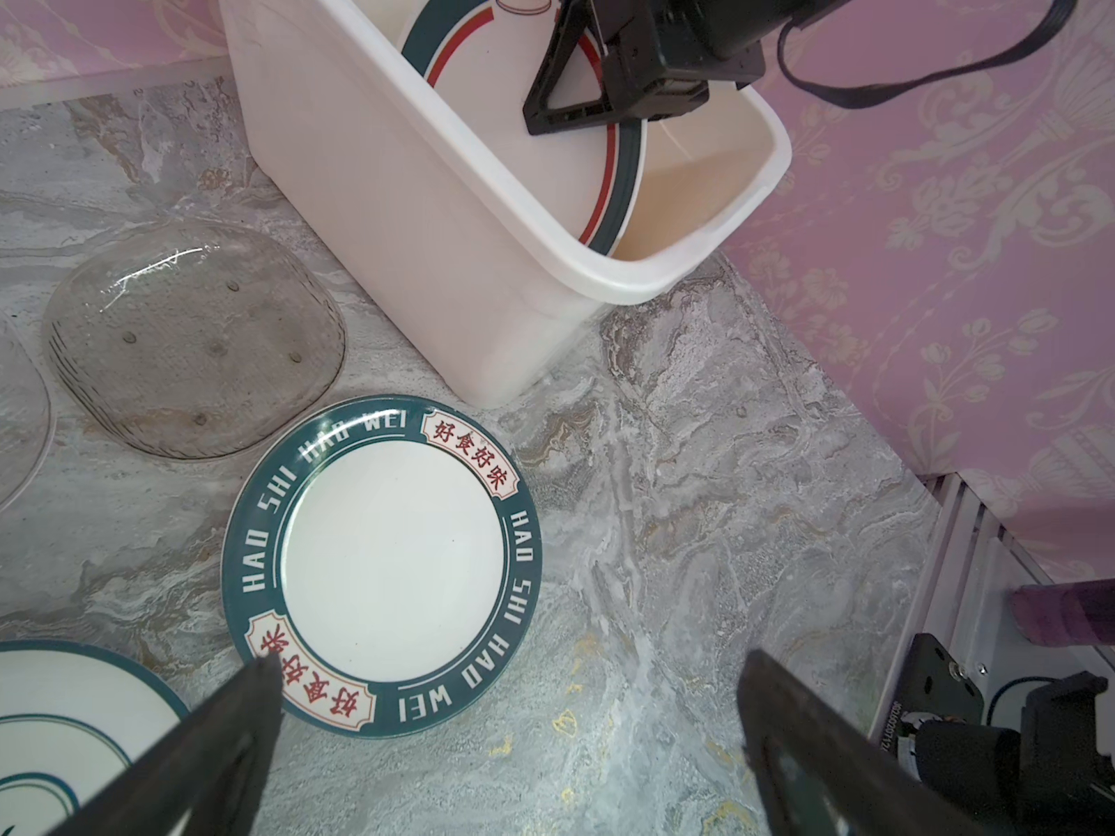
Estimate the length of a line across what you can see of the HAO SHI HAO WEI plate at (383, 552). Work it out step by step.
Real size ≈ 17.9 cm
Edges: (279, 440), (486, 687)
Apparent size = √((486 − 279)² + (687 − 440)²) = 322 px
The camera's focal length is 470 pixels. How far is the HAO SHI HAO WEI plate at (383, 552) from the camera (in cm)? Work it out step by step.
Depth = focal length × real size / apparent size = 470 × 17.9 / 322 = 26.1 cm
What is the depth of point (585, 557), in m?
0.33
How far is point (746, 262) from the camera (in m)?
0.59
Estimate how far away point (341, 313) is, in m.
0.33
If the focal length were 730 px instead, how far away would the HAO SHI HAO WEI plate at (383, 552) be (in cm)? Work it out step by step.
Depth = focal length × real size / apparent size = 730 × 17.9 / 322 = 40.6 cm
